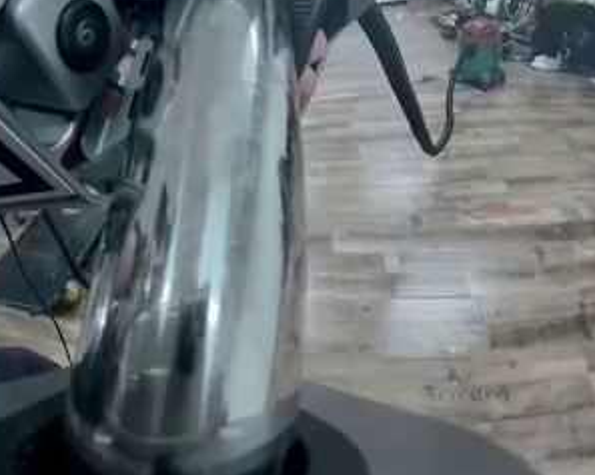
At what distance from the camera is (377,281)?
1.118m

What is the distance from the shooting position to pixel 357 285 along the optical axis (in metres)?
1.112

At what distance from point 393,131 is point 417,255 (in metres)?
0.945

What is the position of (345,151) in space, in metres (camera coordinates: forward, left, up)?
(1.729, -0.278, 0.466)

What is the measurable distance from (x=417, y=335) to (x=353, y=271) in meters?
0.308

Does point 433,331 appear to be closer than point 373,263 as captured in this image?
Yes

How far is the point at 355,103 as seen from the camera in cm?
217.1

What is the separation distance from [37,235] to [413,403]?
5.609 ft

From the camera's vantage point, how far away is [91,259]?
1.220 metres

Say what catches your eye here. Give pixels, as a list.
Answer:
- distant vacuum cleaner [483, 47]

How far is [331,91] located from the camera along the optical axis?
2395 mm

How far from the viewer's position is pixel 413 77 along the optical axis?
2.438m

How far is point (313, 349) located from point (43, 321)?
43.89 inches

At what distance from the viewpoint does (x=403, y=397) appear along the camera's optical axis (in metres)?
0.839

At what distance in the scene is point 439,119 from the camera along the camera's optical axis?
1.886m

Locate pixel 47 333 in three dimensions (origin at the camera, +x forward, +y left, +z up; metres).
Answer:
(0.932, 0.985, -0.437)
